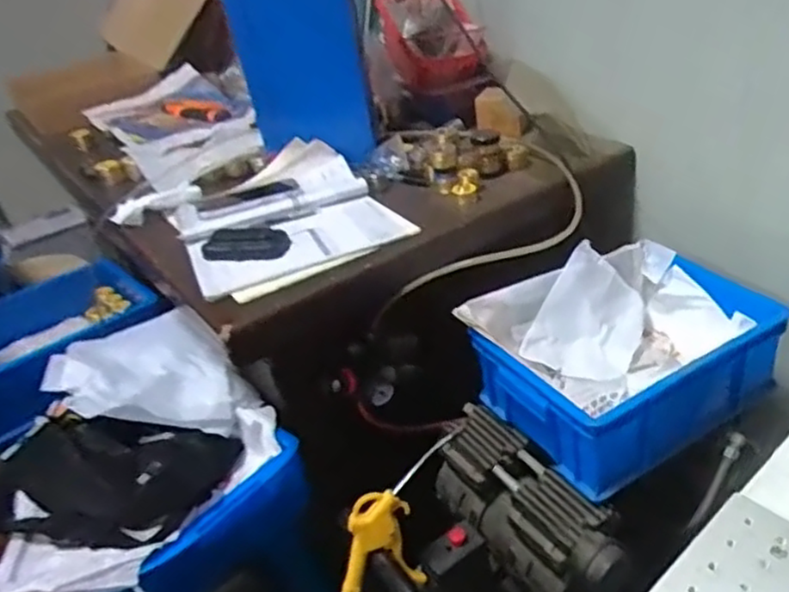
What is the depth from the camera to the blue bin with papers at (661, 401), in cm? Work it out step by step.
Edge pixels: (538, 446), (772, 298)
Physical size parallel to the image plane ≈ 37.6 cm
Size in pixels = √((772 − 538)² + (446 − 298)²) = 277 px
Focal length ≈ 690 px
Depth = focal length × physical size ÷ size in pixels = 690 × 37.6 ÷ 277 = 93.7 cm
